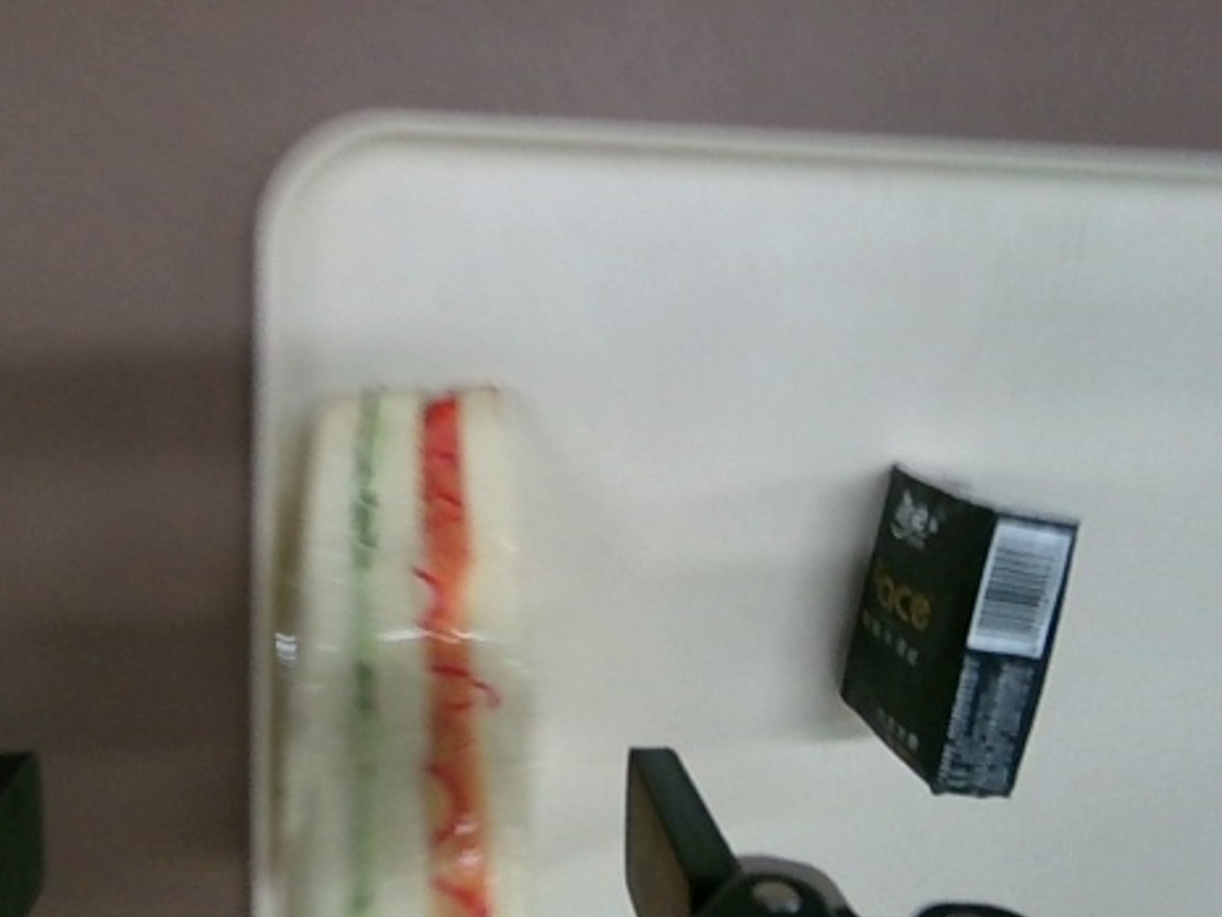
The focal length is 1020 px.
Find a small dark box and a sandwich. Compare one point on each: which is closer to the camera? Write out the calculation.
Small dark box: at (957, 629), depth ≈ 26.1 cm
Sandwich: at (406, 689), depth ≈ 22.6 cm
Compare the depths: 22.6 < 26.1
Closer to the camera: sandwich
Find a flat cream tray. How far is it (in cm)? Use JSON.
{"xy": [729, 279], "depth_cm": 29.2}
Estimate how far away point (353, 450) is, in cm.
27.0
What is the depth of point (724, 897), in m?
0.108
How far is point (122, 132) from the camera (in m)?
0.273
